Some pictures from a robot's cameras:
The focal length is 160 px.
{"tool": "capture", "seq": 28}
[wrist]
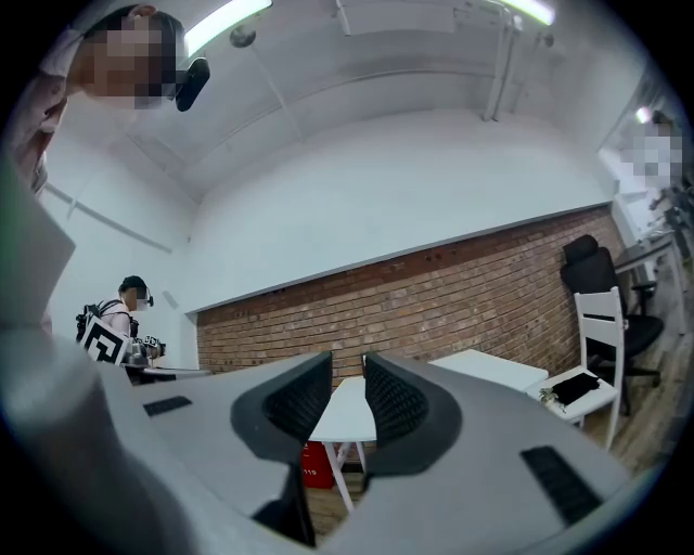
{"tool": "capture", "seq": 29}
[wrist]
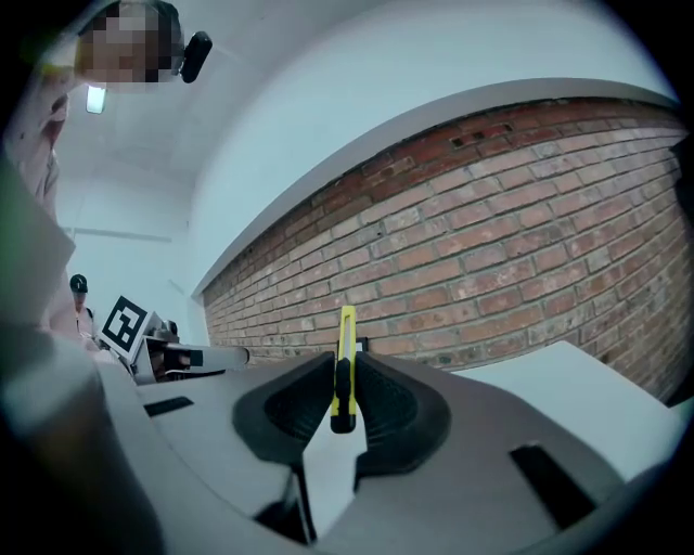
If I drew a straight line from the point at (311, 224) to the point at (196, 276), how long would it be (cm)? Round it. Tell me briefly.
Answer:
It's about 132 centimeters.
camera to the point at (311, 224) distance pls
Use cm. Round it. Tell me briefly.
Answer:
Close to 63 centimeters.
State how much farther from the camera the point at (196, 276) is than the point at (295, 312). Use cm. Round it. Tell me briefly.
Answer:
The point at (196, 276) is farther by 48 centimeters.
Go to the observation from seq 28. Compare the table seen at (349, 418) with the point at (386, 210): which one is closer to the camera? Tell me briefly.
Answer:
I'd say the table seen at (349, 418).
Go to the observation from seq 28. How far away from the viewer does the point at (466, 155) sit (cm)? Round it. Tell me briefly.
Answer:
Looks like 102 centimeters.
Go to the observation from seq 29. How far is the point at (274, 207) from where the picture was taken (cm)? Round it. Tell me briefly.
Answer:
58 centimeters from the camera.
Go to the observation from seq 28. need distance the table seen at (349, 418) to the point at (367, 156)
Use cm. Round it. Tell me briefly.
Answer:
It's about 171 centimeters.
